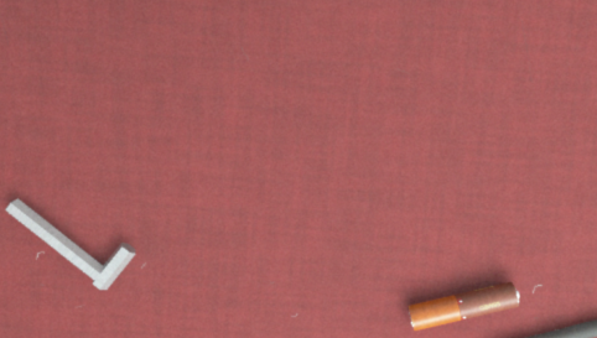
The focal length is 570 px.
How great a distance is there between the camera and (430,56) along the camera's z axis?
0.743 feet

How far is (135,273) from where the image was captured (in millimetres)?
246

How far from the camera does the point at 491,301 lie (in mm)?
221

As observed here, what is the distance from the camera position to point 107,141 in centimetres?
24.3

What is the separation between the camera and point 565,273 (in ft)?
0.746

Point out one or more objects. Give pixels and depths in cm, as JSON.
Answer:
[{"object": "hex key", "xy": [71, 250], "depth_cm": 24.1}, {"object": "battery", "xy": [463, 306], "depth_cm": 22.2}]

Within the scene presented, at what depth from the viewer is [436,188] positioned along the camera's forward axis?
23.0 cm
